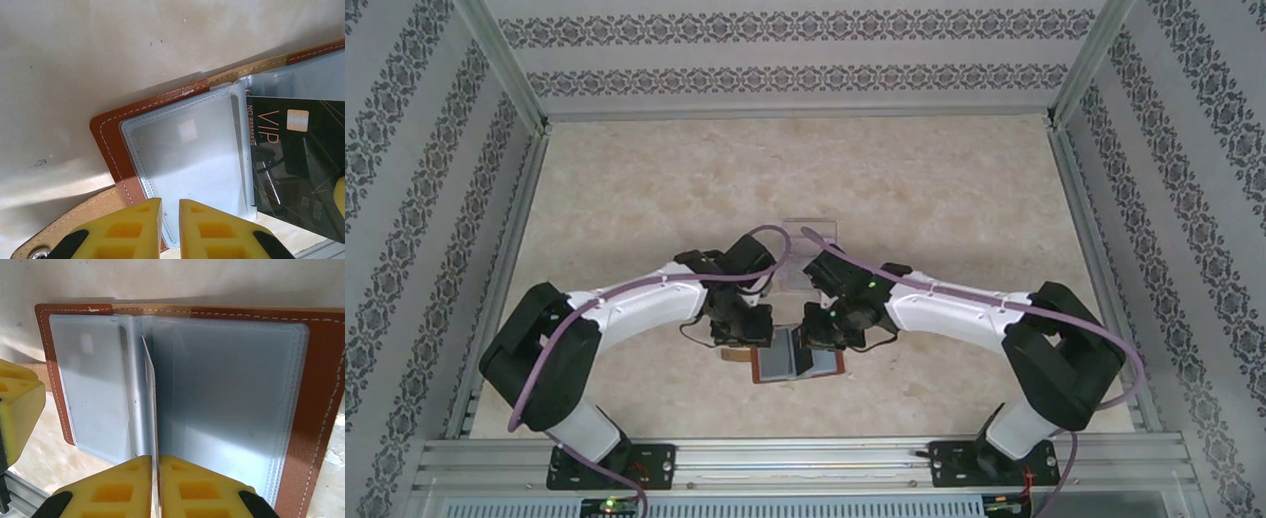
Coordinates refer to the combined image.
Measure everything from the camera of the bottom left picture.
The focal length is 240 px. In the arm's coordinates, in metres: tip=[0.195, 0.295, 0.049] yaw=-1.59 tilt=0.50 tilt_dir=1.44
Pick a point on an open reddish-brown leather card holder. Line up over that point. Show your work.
Open reddish-brown leather card holder: at (315, 411)
Spot straight below the gripper: (185, 426)
Offset right in the image ≈ 0.053 m
Offset up in the image ≈ 0.020 m
Image right, in the arm's axes = (cos(yaw), sin(yaw)) = (cos(-1.59), sin(-1.59)) = (-0.019, -1.000)
Image up, in the arm's axes = (-sin(yaw), cos(yaw)) = (1.000, -0.019)
Move = offset right · image right + offset up · image up = 0.053 · (-0.019, -1.000) + 0.020 · (1.000, -0.019) = (0.019, -0.053) m
Goal = tip + move = (0.195, 0.295) + (0.019, -0.053) = (0.214, 0.242) m
Length of the move = √(0.019² + (-0.053)²) = 0.056 m
Lined up already (within 0.02 m)? 0.056 ≥ 0.02, so no
